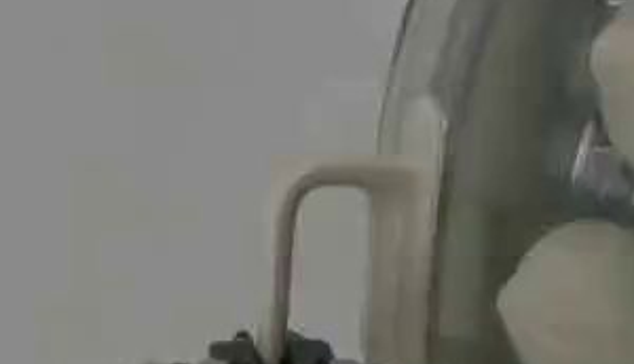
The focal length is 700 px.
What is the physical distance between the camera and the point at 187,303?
0.510 metres

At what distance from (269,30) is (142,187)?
5.73 inches

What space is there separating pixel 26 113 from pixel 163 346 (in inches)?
7.79

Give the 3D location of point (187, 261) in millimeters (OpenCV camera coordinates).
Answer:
(-97, 58, 507)

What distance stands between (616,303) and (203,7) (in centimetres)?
34.6

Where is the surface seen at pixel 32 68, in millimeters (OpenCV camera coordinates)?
(-204, -81, 478)

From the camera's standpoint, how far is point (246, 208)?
20.08 inches

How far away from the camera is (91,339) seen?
501mm

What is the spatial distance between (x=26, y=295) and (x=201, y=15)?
0.790 feet

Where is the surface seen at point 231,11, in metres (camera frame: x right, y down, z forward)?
(-0.062, -0.122, 0.494)

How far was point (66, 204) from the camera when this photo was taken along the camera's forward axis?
1.608 feet

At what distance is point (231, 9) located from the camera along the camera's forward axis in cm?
49.4

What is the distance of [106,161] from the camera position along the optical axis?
0.491 metres

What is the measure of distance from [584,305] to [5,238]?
39.5cm

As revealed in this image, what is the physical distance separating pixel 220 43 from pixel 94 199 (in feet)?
0.479

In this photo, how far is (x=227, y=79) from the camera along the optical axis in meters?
0.499

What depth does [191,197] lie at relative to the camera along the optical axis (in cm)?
50.3

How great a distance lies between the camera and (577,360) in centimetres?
25.2
